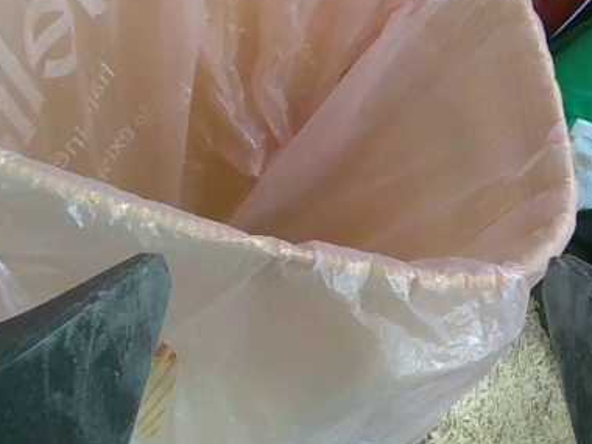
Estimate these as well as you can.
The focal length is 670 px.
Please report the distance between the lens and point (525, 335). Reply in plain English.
588 mm, roughly.
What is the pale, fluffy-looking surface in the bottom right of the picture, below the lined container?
It looks like a cream-coloured shaggy rug or carpet.
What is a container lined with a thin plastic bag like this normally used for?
Holding rubbish
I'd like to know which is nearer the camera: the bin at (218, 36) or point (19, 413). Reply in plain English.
Point (19, 413) is nearer the lens.
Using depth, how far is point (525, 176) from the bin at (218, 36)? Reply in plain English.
Straight line: 196 mm.
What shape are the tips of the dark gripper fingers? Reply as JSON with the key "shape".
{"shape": "tapered"}
